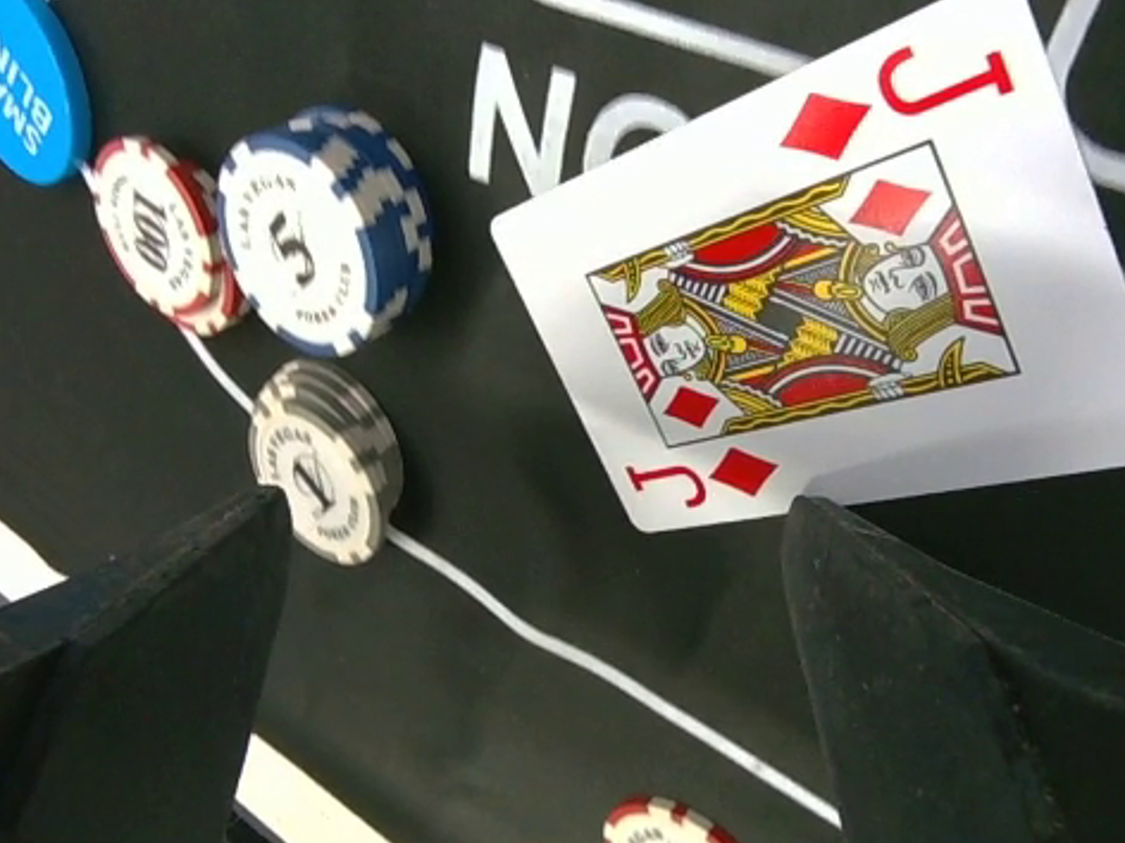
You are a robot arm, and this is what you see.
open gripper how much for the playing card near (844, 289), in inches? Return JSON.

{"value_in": 2.4}

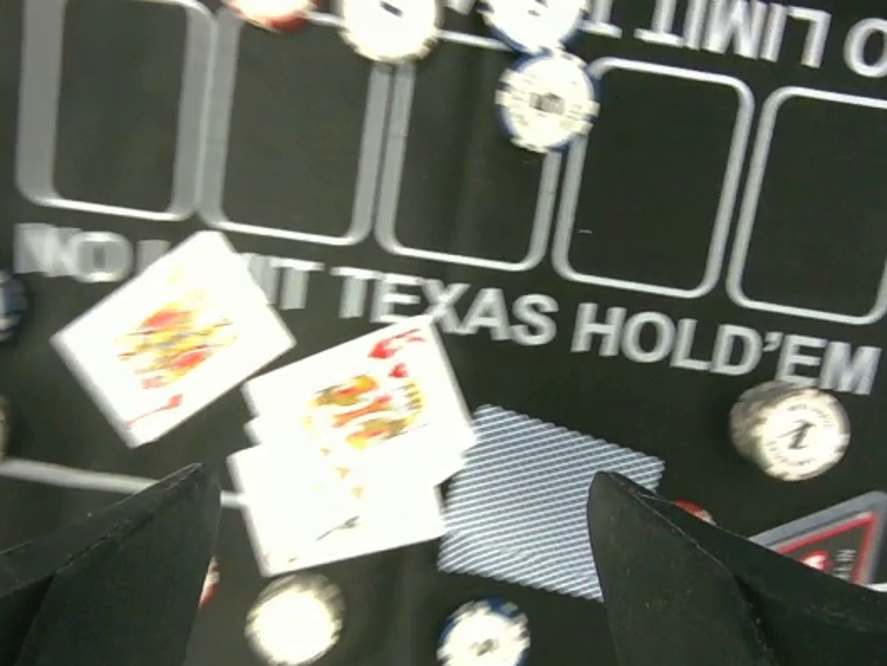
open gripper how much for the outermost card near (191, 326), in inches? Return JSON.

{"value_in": 2.6}

